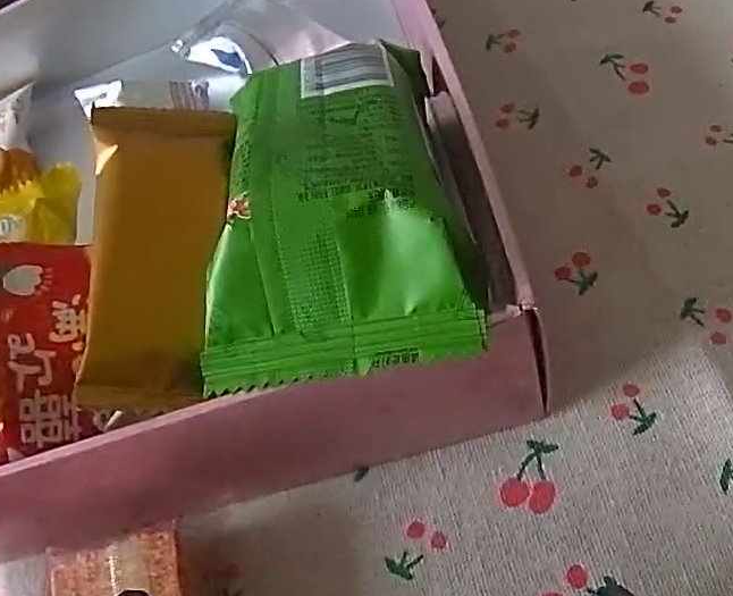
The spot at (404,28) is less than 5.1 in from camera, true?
no

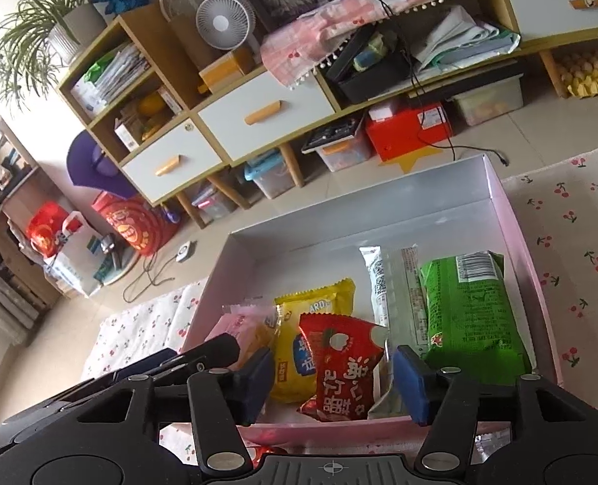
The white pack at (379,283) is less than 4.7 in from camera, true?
no

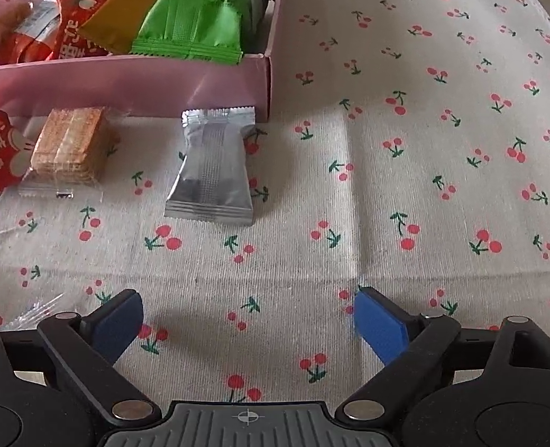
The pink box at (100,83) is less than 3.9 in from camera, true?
no

